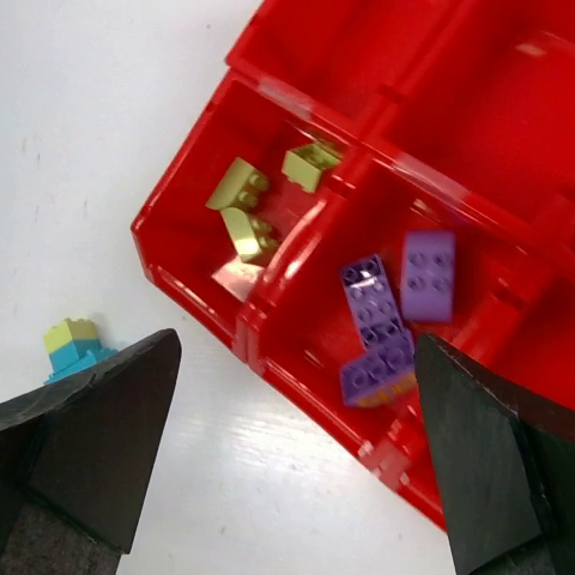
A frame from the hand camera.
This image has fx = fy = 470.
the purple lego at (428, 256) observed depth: 31.0 cm.
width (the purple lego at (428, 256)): 3.2 cm.
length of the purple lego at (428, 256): 6.0 cm.
